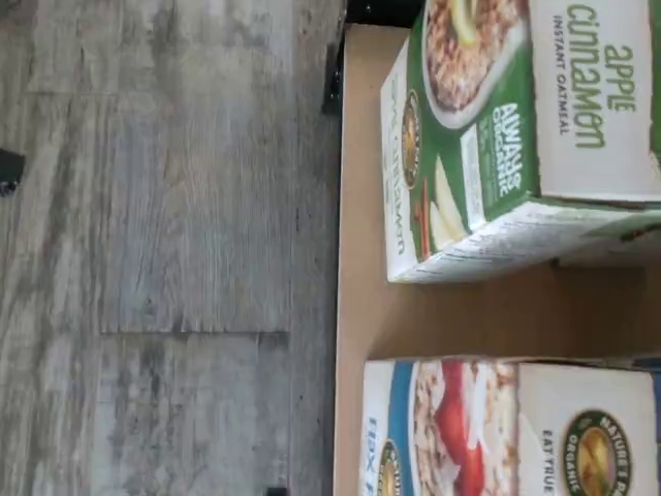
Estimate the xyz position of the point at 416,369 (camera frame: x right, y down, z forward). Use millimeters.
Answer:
(33, 46, 263)

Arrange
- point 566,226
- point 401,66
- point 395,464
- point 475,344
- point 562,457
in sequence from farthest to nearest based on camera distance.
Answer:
point 475,344 → point 401,66 → point 395,464 → point 566,226 → point 562,457

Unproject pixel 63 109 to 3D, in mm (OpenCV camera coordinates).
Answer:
(-206, -112, 468)

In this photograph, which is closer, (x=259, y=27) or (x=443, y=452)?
(x=443, y=452)

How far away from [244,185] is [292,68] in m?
0.103

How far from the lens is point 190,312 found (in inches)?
17.64

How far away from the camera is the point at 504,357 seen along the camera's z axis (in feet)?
1.260

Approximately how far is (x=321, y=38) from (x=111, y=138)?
0.181m

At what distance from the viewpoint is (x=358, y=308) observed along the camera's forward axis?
0.382 metres

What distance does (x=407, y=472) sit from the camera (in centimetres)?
26.3

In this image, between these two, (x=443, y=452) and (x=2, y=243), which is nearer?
(x=443, y=452)

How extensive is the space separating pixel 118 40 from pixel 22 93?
81 mm

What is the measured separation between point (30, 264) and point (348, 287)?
233 millimetres

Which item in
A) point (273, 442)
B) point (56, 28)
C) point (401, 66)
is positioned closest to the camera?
point (401, 66)

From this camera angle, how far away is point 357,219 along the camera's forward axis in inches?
15.43

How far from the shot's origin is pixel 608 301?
40.1 centimetres

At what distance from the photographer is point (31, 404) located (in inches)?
16.81

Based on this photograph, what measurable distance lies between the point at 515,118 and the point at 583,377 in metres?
0.082

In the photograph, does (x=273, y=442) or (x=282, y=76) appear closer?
(x=273, y=442)

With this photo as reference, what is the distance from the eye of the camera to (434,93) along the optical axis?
0.277 meters

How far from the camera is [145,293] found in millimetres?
447

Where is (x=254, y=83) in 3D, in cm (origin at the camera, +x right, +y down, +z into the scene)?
(-6.6, -13.7, 48.6)

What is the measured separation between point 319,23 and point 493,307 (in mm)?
270
